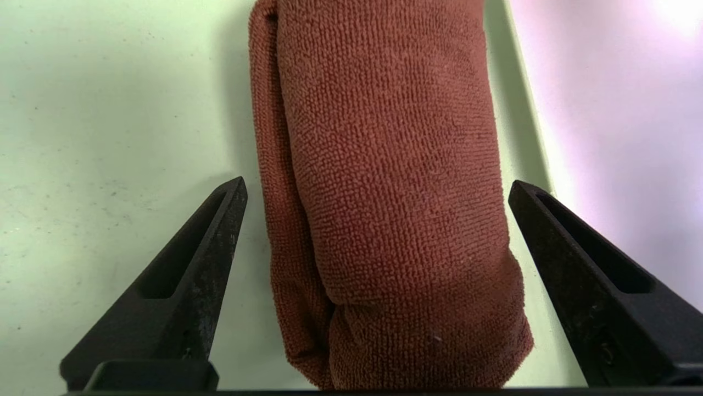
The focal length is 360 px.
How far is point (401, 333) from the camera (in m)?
0.087
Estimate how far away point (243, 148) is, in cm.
13.8
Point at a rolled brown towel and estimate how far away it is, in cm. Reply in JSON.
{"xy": [385, 193], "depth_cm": 8.6}
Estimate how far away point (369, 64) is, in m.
0.089
